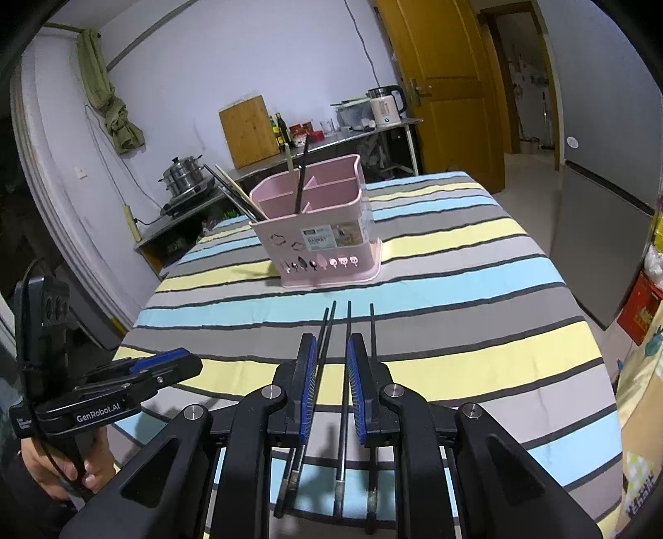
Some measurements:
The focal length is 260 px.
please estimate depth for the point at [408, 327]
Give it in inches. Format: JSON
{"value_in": 9.8}
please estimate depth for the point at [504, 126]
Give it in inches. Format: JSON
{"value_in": 85.3}
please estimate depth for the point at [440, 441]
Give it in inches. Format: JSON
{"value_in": 2.5}
